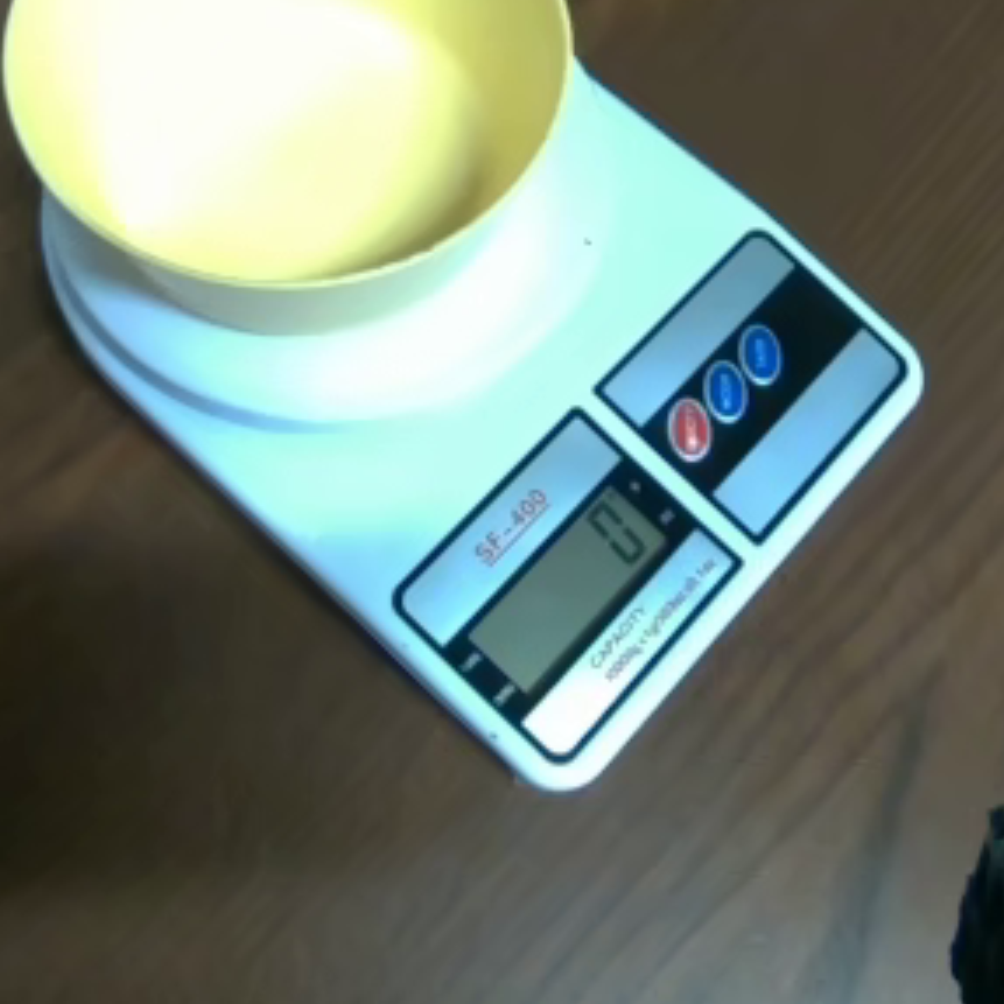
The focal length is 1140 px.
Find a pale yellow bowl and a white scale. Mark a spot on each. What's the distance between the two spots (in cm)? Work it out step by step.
Pale yellow bowl: pixel (285, 75), depth ≈ 28.3 cm
White scale: pixel (662, 526), depth ≈ 27.4 cm
Offset across the image ≈ 14.5 cm
Depth offset = 28.3 - 27.4 = 0.9 cm
Distance = √(offset across the image² + depth offset²) = √(14.5² + 0.9²) = 14.5 cm
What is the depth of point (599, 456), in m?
0.277
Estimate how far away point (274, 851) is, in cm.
25.7
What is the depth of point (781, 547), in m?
0.277
